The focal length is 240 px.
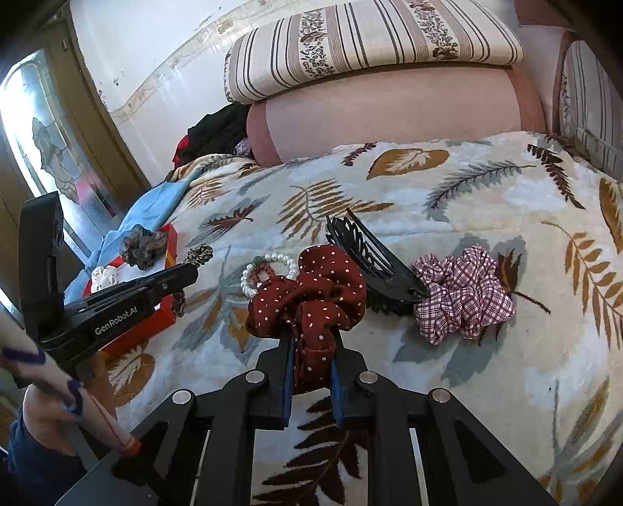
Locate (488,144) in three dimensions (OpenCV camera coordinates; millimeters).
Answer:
(351, -240, 317)

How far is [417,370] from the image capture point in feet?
0.46

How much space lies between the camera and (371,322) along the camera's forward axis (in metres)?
0.18

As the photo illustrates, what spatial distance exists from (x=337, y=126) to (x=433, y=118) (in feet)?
0.73

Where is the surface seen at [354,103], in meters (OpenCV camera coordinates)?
(0.105, -0.367, 0.434)

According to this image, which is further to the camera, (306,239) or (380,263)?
(306,239)

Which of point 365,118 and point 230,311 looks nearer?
point 230,311

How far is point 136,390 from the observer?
0.19 meters

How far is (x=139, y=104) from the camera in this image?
2.579ft

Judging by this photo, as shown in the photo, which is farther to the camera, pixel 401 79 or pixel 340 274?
pixel 401 79

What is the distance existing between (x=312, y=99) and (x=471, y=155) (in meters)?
0.37

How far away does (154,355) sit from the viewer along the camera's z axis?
0.23 meters

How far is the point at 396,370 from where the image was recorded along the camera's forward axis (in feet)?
0.48

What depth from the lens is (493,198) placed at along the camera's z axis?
219 mm

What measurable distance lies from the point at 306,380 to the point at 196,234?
1.282 ft

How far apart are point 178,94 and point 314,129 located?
0.78 m

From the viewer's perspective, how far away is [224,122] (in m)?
0.67

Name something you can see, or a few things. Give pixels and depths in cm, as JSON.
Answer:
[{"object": "plaid scrunchie", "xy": [463, 292], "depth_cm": 13.8}]
